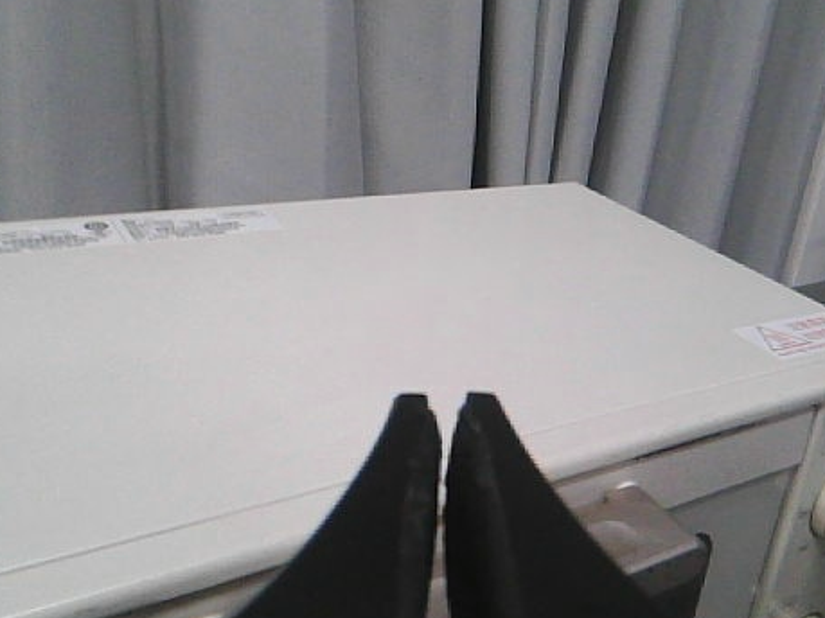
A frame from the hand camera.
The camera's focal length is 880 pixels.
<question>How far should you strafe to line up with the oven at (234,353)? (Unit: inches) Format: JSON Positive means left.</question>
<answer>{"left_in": 2.5}</answer>
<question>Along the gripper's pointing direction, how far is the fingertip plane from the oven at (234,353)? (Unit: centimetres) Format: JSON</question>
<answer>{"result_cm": 14.2}</answer>
